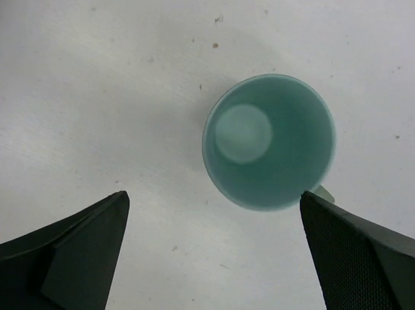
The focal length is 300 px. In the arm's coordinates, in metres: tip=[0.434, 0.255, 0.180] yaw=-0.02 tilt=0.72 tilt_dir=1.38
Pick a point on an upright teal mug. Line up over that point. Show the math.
Upright teal mug: pixel (268, 142)
Where the gripper would land: (188, 135)
Offset right in the image ≈ 0.082 m
Offset up in the image ≈ -0.006 m
Image right, in the arm's axes = (cos(yaw), sin(yaw)) = (cos(-0.02), sin(-0.02)) = (1.000, -0.020)
Image up, in the arm's axes = (-sin(yaw), cos(yaw)) = (0.020, 1.000)
Move = offset right × image right + offset up × image up = 0.082 × (1.000, -0.020) + (-0.006) × (0.020, 1.000) = (0.082, -0.008) m
Goal = tip + move = (0.434, 0.255) + (0.082, -0.008) = (0.516, 0.247) m
Length of the move = √(0.082² + (-0.008)²) = 0.082 m
Lined up already (within 0.02 m)? 0.082 ≥ 0.02, so no
